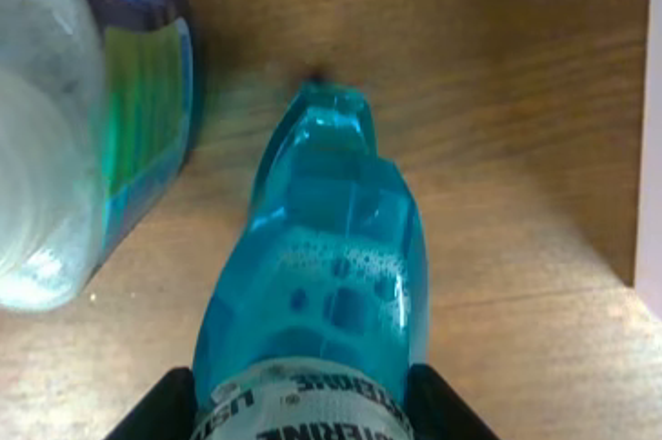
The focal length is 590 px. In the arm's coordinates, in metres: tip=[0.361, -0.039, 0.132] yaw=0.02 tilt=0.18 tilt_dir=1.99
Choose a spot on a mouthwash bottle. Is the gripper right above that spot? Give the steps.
Mouthwash bottle: pixel (315, 279)
Going straight down, the gripper lands at: (330, 172)
Offset right in the picture ~ 0.001 m
Offset up in the picture ~ 0.017 m, ignoring height (the point only appears below the landing spot because of the viewpoint)
Picture right, in the arm's axes = (cos(yaw), sin(yaw)) = (cos(0.02), sin(0.02)) = (1.000, 0.020)
Picture up, in the arm's axes = (-sin(yaw), cos(yaw)) = (-0.020, 1.000)
Move = offset right * picture right + offset up * picture up = 0.001 * (1.000, 0.020) + 0.017 * (-0.020, 1.000) = (0.001, 0.017) m
Goal = tip + move = (0.361, -0.039) + (0.001, 0.017) = (0.362, -0.022) m
Length of the move = sqrt(0.001**2 + 0.017**2) = 0.017 m
Lined up (within 0.02 m)? 0.017 < 0.02, so yes
